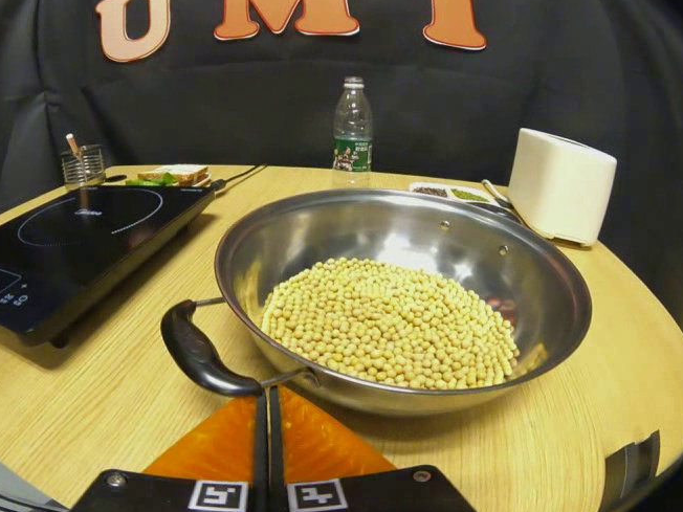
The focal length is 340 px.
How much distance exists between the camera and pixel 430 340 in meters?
0.24

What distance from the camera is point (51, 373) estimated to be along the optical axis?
16.3cm

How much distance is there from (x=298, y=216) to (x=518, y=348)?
0.782 ft

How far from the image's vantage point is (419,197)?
34.9cm

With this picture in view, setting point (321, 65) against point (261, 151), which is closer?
point (321, 65)

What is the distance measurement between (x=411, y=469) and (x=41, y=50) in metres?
1.35

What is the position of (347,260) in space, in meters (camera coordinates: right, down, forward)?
(0.006, 0.005, 0.340)

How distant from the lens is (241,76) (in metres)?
0.70

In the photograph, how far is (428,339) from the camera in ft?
0.80

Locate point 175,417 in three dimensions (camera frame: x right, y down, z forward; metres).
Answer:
(-0.095, 0.115, 0.164)

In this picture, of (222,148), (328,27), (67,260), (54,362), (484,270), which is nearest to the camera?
(54,362)

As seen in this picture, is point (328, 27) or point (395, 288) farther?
point (328, 27)

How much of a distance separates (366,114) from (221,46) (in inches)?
20.03

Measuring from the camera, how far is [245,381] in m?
0.13

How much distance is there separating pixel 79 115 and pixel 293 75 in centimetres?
71.9

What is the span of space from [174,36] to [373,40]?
1.716ft

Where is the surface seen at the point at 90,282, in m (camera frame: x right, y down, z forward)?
(-0.192, 0.026, 0.206)

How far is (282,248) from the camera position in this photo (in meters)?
0.30

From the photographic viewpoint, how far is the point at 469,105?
719 mm

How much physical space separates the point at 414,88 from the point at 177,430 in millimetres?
848

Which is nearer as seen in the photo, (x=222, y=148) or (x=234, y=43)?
(x=234, y=43)

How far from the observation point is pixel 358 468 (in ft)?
0.28

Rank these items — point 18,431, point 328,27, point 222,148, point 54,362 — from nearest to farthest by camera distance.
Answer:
point 18,431 < point 54,362 < point 328,27 < point 222,148
